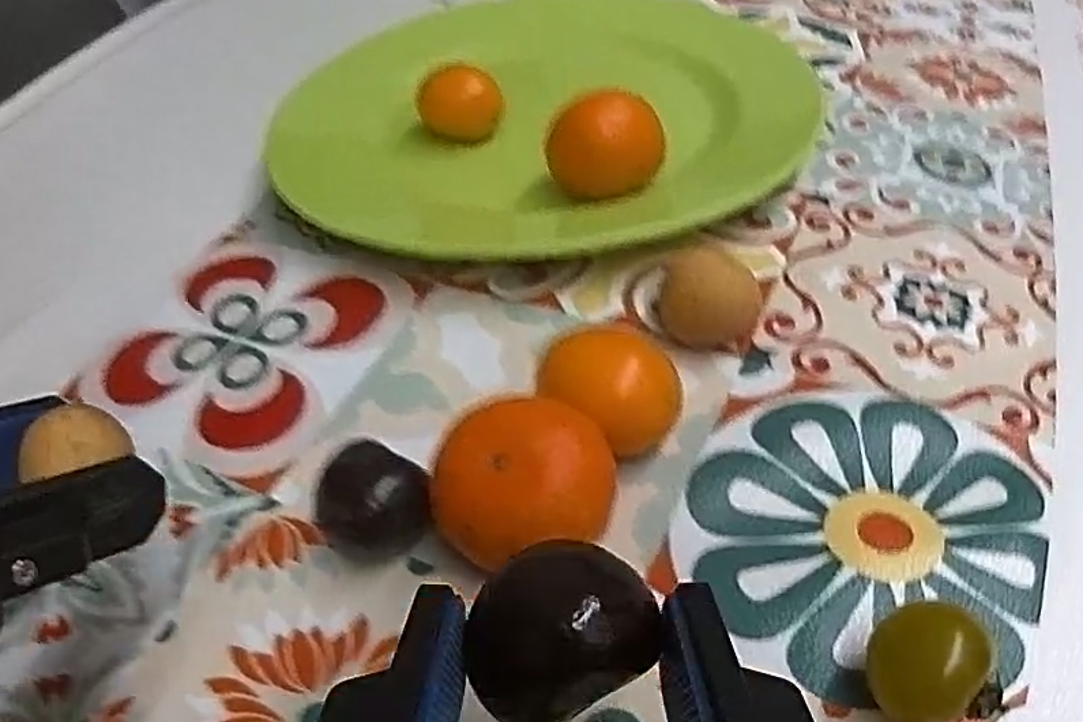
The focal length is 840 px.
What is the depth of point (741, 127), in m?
0.30
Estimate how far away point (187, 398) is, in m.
0.24
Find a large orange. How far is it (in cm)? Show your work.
Location: (523, 473)
Opposite edges: (431, 505), (609, 448)
Size in the image = √((609 − 431)² + (505 − 448)²) = 187 px
Physical size ≈ 4.0 cm
Distance from the camera = focal length × physical size / size in the image = 840 × 4.0 / 187 = 18.0 cm
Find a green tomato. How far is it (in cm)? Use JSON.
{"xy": [932, 657], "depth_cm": 14.3}
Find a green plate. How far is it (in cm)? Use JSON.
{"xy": [349, 153], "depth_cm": 31.0}
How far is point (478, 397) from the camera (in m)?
0.23
